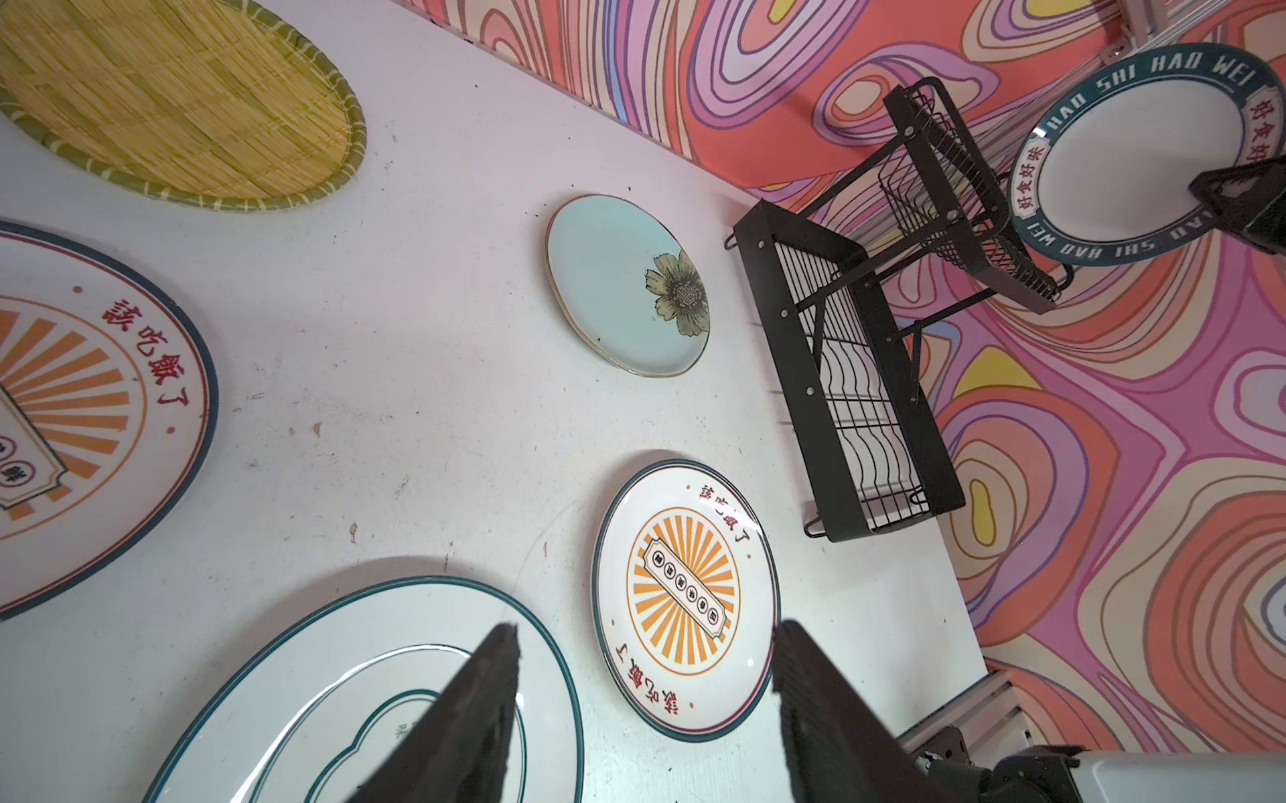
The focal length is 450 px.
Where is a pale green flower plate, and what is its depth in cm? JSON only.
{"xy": [623, 274], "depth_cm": 48.1}
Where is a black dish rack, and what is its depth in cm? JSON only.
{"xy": [877, 461], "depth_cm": 62.0}
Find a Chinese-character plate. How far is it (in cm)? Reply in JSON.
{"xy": [685, 575], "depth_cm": 38.9}
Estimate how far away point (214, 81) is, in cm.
30.2
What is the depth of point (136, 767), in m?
0.192
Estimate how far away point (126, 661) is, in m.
0.201
